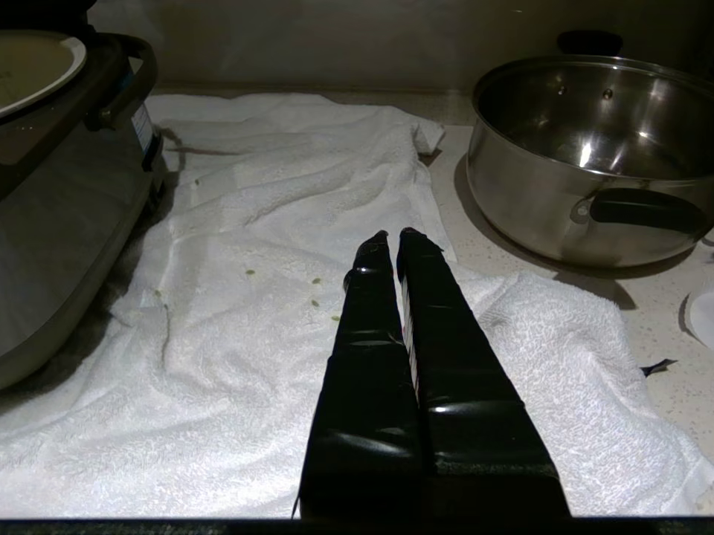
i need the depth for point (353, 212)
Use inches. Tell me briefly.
Estimated at 19.6 inches.
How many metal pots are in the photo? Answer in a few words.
One metal pot.
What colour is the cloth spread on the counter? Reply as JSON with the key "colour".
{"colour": "white"}
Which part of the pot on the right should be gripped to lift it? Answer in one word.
Handles
